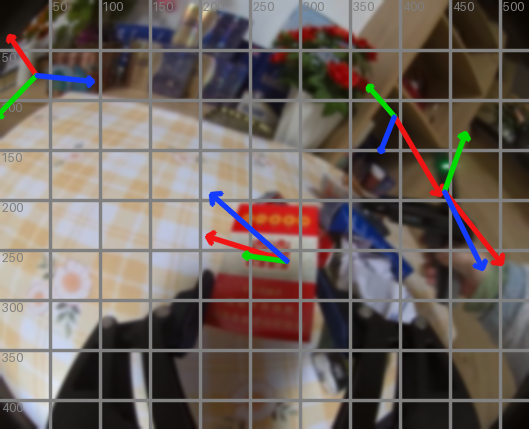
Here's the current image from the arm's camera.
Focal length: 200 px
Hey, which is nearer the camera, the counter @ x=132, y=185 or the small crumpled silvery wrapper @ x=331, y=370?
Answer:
small crumpled silvery wrapper
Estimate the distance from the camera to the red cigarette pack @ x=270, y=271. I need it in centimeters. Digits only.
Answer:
10.8
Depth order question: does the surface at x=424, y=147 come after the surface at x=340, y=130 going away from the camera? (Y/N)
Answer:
Y
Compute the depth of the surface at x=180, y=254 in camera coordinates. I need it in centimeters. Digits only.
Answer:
17.7
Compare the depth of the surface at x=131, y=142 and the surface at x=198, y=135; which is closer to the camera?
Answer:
surface at x=131, y=142
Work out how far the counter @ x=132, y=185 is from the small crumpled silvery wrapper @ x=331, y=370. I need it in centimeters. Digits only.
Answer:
28.3
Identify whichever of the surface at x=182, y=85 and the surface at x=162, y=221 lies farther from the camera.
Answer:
surface at x=182, y=85
